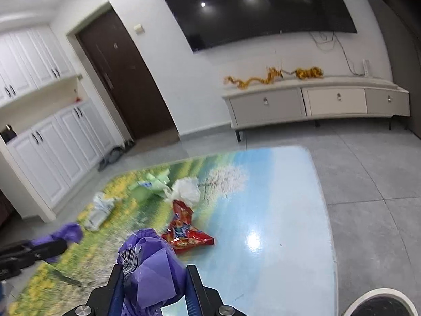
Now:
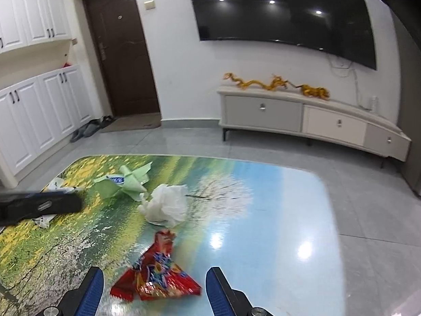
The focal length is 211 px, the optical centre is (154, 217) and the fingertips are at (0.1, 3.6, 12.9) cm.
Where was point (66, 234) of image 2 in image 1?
[114, 230]
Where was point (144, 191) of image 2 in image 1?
[168, 188]
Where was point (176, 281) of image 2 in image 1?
[194, 235]
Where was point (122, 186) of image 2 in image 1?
[151, 188]
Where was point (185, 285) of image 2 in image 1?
[201, 237]
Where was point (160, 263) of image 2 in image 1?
[182, 225]
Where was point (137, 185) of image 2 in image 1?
[161, 185]
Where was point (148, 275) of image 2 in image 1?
[174, 234]
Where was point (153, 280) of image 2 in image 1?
[178, 236]
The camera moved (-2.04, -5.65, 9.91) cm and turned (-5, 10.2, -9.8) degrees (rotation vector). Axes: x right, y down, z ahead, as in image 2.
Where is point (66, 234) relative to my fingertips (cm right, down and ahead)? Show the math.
Same point in image 1: (114, 230)
Lens distortion: small
Without the rotation = (114, 230) rotated by (5, -10.2, 9.8) degrees = (73, 201)
Disparity in y = 201 - 234 = -33 px
Pixels from centre = 201 - 217 = -16 px
Depth = (focal length × move down - pixels from centre × move ahead) / disparity = (211 × (-5.65) - (-16) × 9.91) / (-33) = (-1192.15 - (-158.56)) / (-33) = -1033.59 / (-33) = 31.3 cm
Right of the camera ≈ -13.9 cm
Down from the camera ≈ 2.7 cm
From the fingertips = (right, down, depth) - fingertips = (-13.9, 2.7, 31.3) - (0.1, 3.6, 12.9) = (-14.0, -0.9, 18.4) cm
Would closing now pinch that exact spot? no
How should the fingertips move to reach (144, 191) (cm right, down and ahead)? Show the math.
Same point in image 1: (168, 188)
Lens distortion: small
Without the rotation = (168, 188) rotated by (5, -10.2, 9.8) degrees = (137, 169)
Disparity in y = 169 - 191 = -22 px
Pixels from centre = 169 - 217 = -48 px
Depth = (focal length × move down - pixels from centre × move ahead) / disparity = (211 × (-5.65) - (-48) × 9.91) / (-22) = (-1192.15 - (-475.68)) / (-22) = -716.47 / (-22) = 32.6 cm
Right of the camera = (x - centre x) × depth / focal length = (144 - 154) × 32.6 / 211 = -1.5 cm
Down from the camera = (y - centre y) × depth / focal length = (191 - 217) × 32.6 / 211 = -4.0 cm
From the fingertips = (right, down, depth) - fingertips = (-1.5, -4.0, 32.6) - (0.1, 3.6, 12.9) = (-1.6, -7.6, 19.7) cm
Would closing now pinch that exact spot? no
